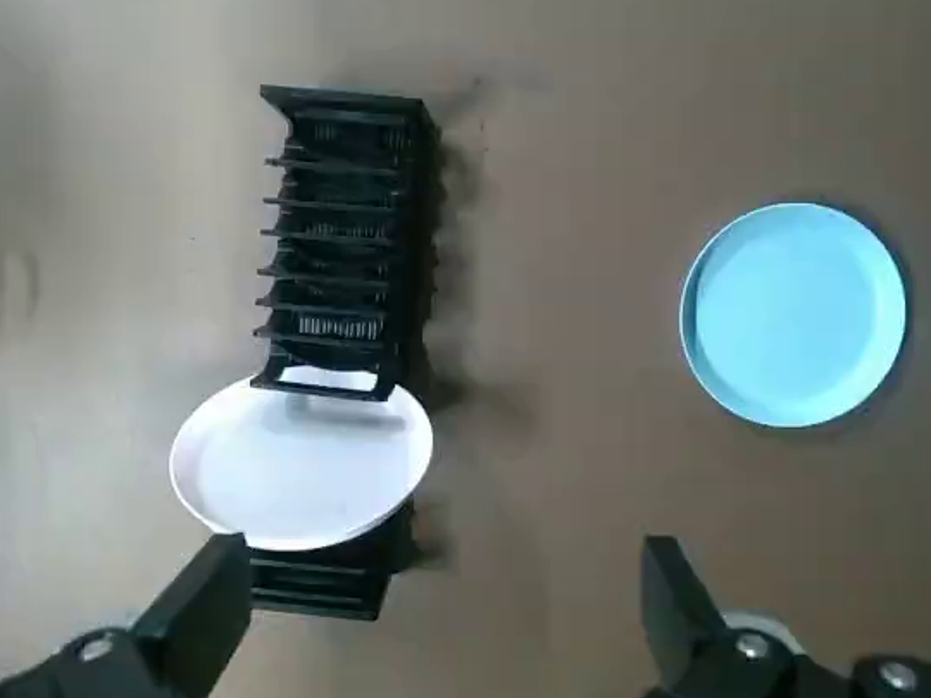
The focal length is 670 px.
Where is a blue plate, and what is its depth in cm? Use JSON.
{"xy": [792, 314], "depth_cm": 56.0}
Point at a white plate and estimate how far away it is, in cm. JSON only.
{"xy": [302, 464], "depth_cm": 49.7}
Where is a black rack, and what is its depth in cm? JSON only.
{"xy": [345, 221], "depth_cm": 53.1}
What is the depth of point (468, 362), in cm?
57.2
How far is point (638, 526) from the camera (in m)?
0.58
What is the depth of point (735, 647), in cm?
10.0
